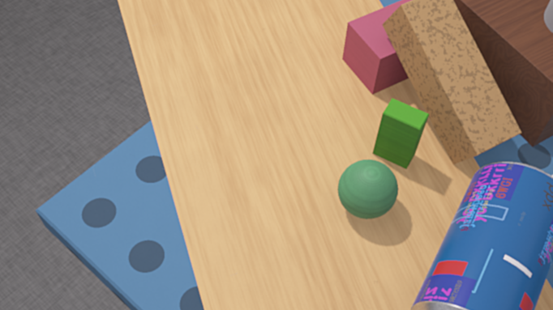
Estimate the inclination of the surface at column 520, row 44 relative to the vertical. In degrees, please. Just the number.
90

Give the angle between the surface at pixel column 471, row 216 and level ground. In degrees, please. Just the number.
47

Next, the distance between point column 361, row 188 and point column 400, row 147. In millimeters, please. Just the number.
60

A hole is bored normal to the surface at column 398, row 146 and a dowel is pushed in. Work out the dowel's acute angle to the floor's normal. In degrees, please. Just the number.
90

